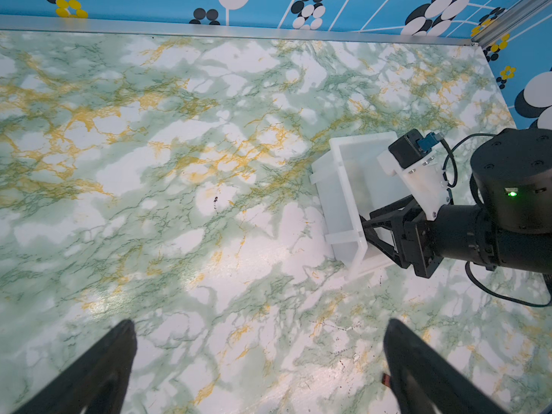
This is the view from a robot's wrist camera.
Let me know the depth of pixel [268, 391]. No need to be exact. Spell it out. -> Three hundred thirty-five millimetres
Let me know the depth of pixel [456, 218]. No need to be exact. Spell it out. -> Two hundred ninety-five millimetres
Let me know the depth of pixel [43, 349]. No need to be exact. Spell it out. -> Two hundred fifty-one millimetres
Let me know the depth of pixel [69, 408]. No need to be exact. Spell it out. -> Sixty-five millimetres
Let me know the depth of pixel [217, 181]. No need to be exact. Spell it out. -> Three hundred fifty-four millimetres
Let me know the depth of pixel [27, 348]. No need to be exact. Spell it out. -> Two hundred forty-six millimetres
